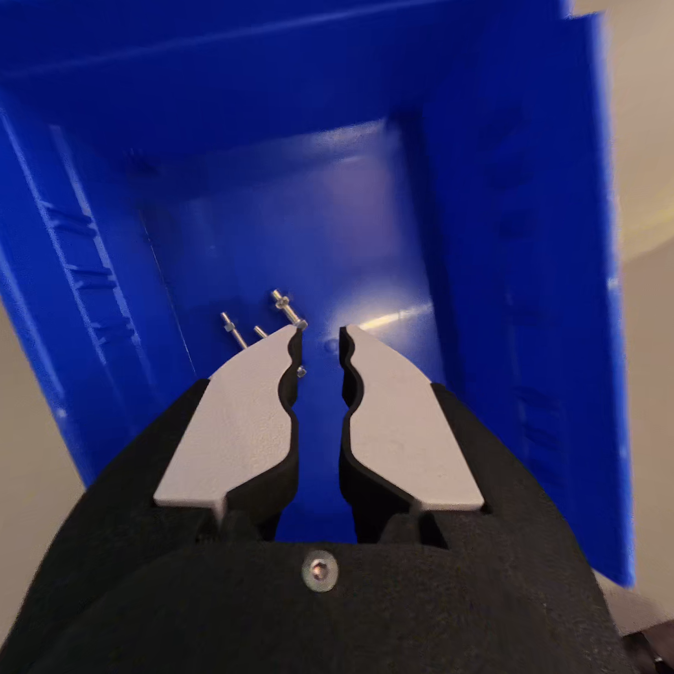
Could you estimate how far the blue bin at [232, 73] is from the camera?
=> 13.5 centimeters
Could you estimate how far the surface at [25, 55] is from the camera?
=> 10.2 centimeters
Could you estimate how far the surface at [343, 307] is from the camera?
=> 21.5 centimeters
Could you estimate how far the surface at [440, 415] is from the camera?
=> 8.4 centimeters
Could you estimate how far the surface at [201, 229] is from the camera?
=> 19.3 centimeters
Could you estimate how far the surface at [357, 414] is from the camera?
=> 8.3 centimeters
